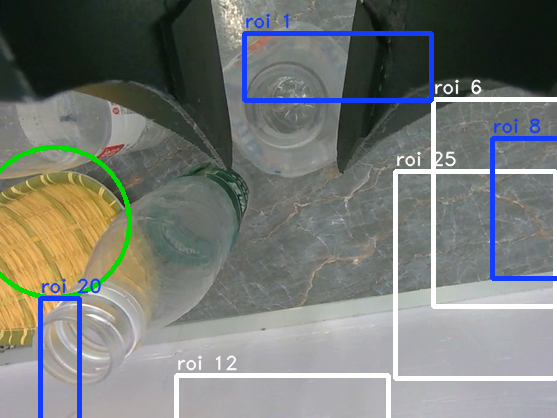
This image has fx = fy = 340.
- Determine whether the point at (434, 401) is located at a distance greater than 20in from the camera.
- no
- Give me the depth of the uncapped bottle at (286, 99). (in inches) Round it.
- approximately 8in
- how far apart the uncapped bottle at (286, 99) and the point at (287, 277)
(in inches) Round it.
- approximately 8in
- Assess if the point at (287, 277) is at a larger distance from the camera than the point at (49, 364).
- yes
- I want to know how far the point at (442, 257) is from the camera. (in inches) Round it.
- approximately 13in
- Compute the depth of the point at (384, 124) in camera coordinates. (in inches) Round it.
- approximately 4in
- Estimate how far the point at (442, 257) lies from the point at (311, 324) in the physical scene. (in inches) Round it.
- approximately 6in
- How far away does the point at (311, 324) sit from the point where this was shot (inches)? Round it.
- approximately 15in
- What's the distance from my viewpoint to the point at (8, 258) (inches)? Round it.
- approximately 14in
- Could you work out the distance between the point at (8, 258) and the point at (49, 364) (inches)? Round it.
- approximately 12in
